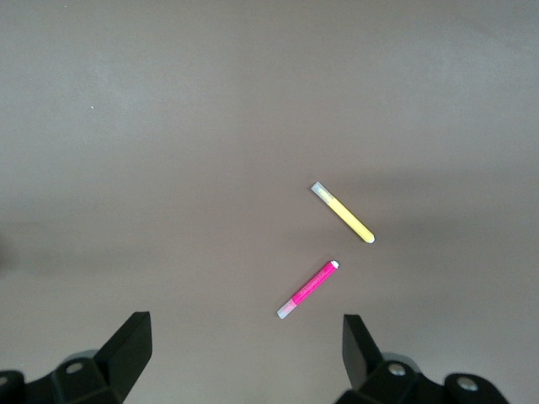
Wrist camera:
<question>Should the robot move its gripper left or right to line up with the yellow pen seen at [318, 189]?</question>
<answer>right</answer>
<question>Imagine sliding the yellow pen seen at [318, 189] to where the magenta-pink pen seen at [332, 265] is: how far left/right, up/down and forward/back does it go, by the camera's axes? (Unit: m) Use signs: + is right and down and forward.</question>
<answer>[0.027, 0.122, 0.033]</answer>
